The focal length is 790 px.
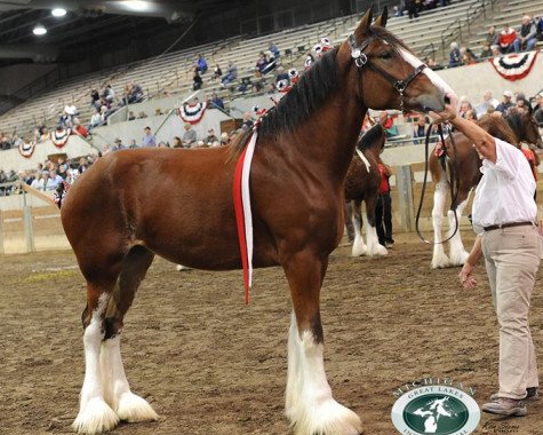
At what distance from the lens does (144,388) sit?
578 cm

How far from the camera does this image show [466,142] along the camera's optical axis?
35.0 ft

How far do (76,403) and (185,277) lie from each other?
7.34 metres

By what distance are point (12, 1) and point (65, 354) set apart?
107ft

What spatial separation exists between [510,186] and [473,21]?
23.4 metres

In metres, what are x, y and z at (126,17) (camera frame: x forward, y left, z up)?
(46.13, 8.44, 11.59)

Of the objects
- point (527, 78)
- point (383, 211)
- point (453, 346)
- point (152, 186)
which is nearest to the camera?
point (152, 186)

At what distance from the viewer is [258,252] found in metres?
4.78

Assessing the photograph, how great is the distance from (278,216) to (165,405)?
162 centimetres

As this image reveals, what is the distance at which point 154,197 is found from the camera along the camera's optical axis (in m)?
5.00

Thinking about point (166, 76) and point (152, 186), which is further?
point (166, 76)

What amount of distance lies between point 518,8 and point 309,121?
23.8m

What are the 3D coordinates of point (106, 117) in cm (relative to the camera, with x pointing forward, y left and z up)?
(3484, 724, 440)

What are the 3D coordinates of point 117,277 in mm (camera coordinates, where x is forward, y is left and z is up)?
(5148, 1009, -393)

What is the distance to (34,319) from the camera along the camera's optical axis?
9.45 m

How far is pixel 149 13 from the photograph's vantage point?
4194 centimetres

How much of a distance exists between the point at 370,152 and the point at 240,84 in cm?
1818

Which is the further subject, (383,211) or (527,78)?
(527,78)

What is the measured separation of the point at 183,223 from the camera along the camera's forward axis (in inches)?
193

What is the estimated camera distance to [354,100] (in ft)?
15.5

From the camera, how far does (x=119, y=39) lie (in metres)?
51.0

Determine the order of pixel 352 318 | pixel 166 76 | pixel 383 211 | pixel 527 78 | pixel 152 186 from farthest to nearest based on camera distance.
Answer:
pixel 166 76 > pixel 527 78 > pixel 383 211 > pixel 352 318 > pixel 152 186

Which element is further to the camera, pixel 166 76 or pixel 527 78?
pixel 166 76
